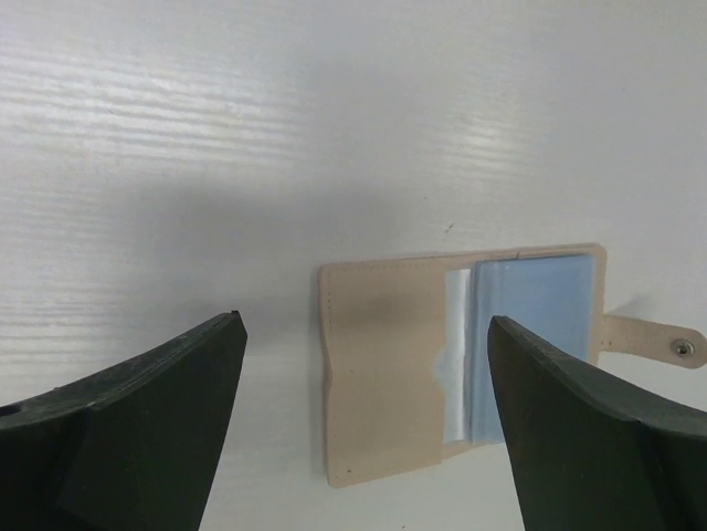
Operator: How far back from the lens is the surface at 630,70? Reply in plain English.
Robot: Looks like 24.0 cm.
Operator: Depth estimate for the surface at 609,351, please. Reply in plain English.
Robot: Around 27.0 cm.
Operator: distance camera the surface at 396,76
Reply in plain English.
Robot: Looks like 20.3 cm.
